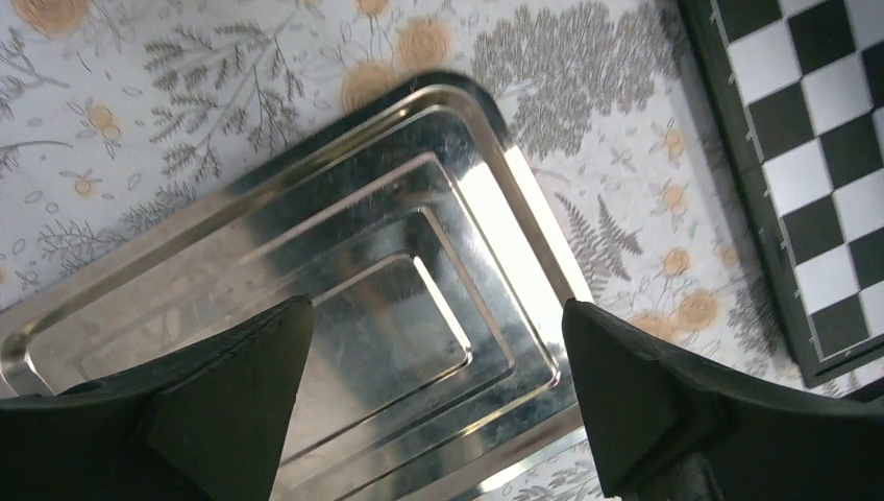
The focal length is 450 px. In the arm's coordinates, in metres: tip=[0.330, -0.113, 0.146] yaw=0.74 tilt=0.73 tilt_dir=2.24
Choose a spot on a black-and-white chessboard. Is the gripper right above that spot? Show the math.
Black-and-white chessboard: at (790, 52)
Where the gripper would land: (425, 253)
Error right in the picture ≈ 0.210 m
Error up in the picture ≈ 0.119 m
Picture right, in the arm's axes = (cos(yaw), sin(yaw)) = (cos(0.74), sin(0.74)) = (0.738, 0.674)
Picture up, in the arm's axes = (-sin(yaw), cos(yaw)) = (-0.674, 0.738)
Move = error right * picture right + error up * picture up = 0.210 * (0.738, 0.674) + 0.119 * (-0.674, 0.738) = (0.075, 0.229) m
New position = tip + move = (0.330, -0.113) + (0.075, 0.229) = (0.405, 0.116) m
Distance to move = sqrt(0.075^2 + 0.229^2) = 0.241 m
Lined up (within 0.02 m)? 0.241 >= 0.02, so no
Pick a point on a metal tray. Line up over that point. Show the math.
Metal tray: at (391, 221)
Where the gripper would land: (425, 253)
Error right in the picture ≈ -0.021 m
Error up in the picture ≈ 0.020 m
Picture right, in the arm's axes = (cos(yaw), sin(yaw)) = (cos(0.74), sin(0.74)) = (0.738, 0.674)
Picture up, in the arm's axes = (-sin(yaw), cos(yaw)) = (-0.674, 0.738)
Move = error right * picture right + error up * picture up = -0.021 * (0.738, 0.674) + 0.020 * (-0.674, 0.738) = (-0.029, 0.001) m
New position = tip + move = (0.330, -0.113) + (-0.029, 0.001) = (0.301, -0.112) m
Distance to move = sqrt((-0.029)^2 + 0.001^2) = 0.029 m
Already lined up (within 0.02 m)? 0.029 >= 0.02, so no
